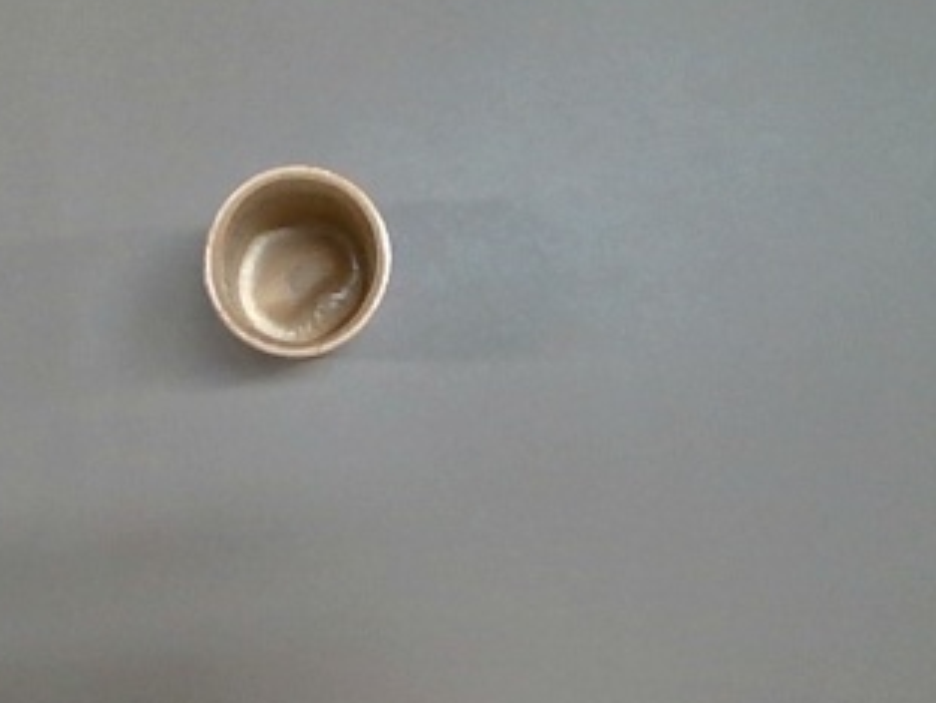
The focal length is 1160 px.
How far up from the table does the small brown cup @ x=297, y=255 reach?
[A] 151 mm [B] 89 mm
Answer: B
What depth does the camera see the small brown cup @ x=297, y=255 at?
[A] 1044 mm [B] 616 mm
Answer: B
